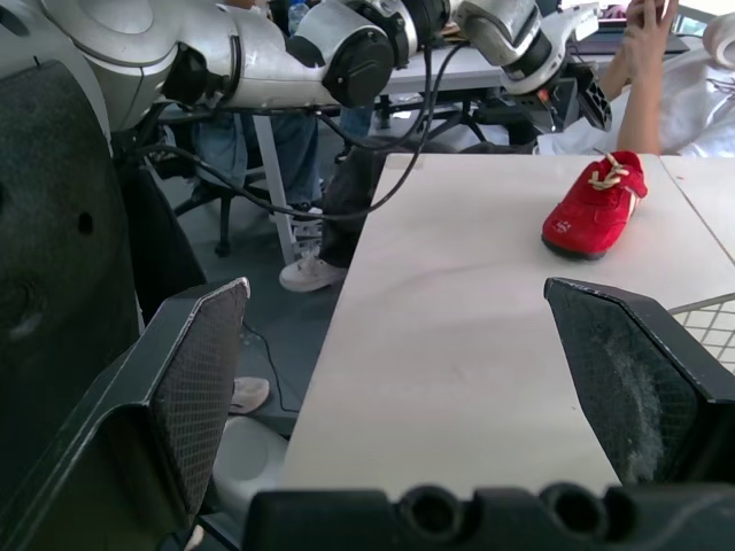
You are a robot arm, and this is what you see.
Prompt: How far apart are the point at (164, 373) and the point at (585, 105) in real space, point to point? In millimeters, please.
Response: Approximately 523 mm.

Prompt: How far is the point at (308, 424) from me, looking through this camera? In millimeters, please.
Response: Approximately 331 mm.

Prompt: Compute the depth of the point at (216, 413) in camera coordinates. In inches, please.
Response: Approximately 3.1 in.

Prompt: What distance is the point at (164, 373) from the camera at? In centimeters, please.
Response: Approximately 6.3 cm.

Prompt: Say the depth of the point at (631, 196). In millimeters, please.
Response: Approximately 457 mm.

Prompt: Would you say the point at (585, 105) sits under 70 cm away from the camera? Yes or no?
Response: Yes.

